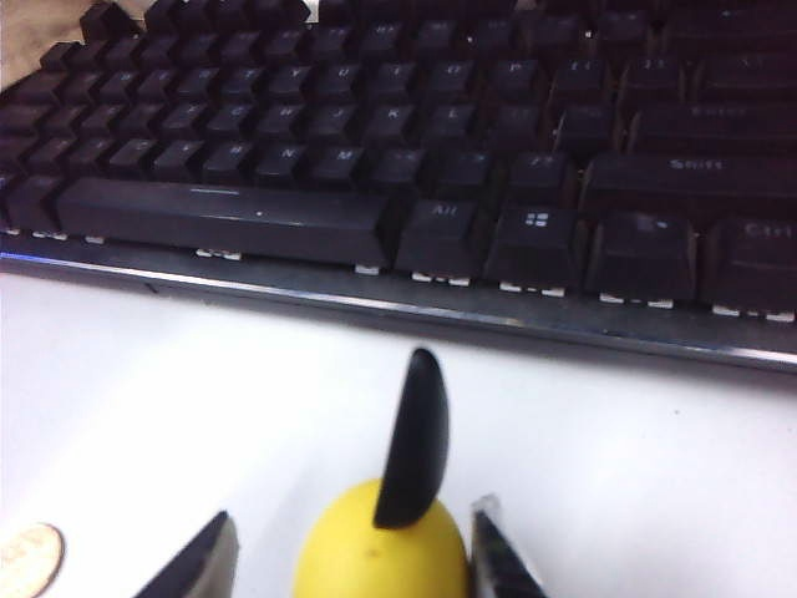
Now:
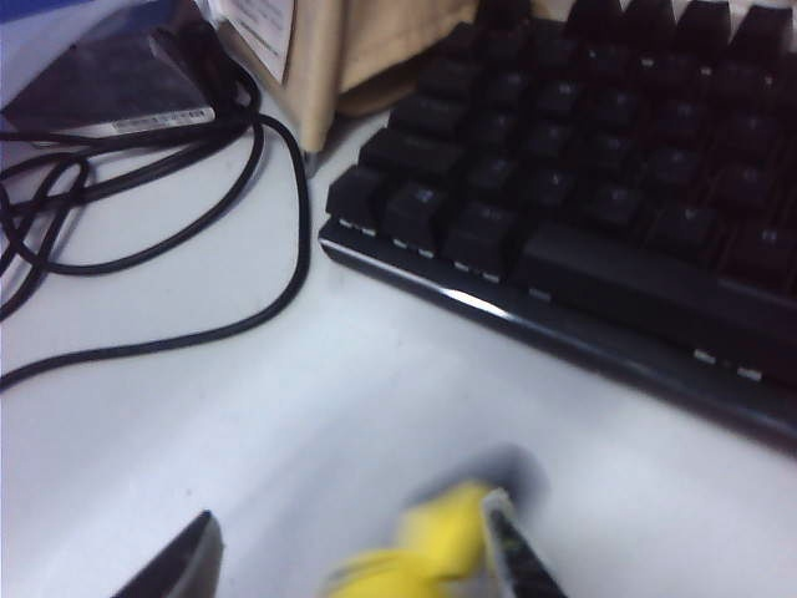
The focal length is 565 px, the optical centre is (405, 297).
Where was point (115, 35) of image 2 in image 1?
out of view
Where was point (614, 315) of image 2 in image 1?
[136, 239]
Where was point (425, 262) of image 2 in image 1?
[11, 239]
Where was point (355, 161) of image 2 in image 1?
hidden
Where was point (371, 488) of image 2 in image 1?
out of view
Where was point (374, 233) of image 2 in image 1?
out of view
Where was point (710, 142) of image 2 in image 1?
[218, 94]
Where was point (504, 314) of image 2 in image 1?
[69, 264]
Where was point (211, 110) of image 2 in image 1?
out of view
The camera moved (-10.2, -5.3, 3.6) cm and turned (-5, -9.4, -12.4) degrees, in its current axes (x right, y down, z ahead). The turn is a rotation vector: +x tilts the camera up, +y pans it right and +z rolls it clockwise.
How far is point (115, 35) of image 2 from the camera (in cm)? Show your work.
Match in image 1: out of view, so can't triangulate
Depth by eye ~ 23.6 cm
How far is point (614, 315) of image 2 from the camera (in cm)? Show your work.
Match in image 1: (136, 239)
Lens distortion: small
Without the rotation = (136, 239) rotated by (5, 9.4, 12.4) degrees = (261, 149)
Shift in x = 261 - 614 = -353 px
Pixels from centre = 261 - 405 = -144 px
Depth = (focal length * move right - pixels from centre * move ahead) / shift = (565 * (-10.2) - (-144) * 3.6) / (-353) = (-5763 - (-518.4)) / (-353) = -5244.6 / (-353) = 14.9 cm
